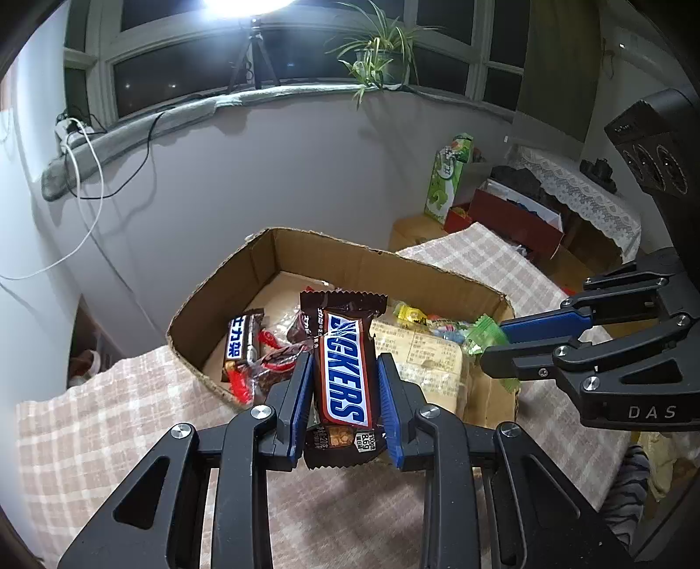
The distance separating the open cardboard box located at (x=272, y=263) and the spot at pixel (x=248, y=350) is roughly 5 in.
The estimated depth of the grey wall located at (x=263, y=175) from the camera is 22 in.
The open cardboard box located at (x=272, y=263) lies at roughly 12 in from the camera.
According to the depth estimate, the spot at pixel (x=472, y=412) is 8 in from the camera.
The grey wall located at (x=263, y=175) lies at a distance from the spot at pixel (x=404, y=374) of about 21 in.
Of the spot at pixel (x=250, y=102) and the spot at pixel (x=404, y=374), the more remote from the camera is the spot at pixel (x=250, y=102).
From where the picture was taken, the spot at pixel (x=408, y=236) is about 33 in away.
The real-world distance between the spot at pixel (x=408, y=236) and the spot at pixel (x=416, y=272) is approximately 25 in.
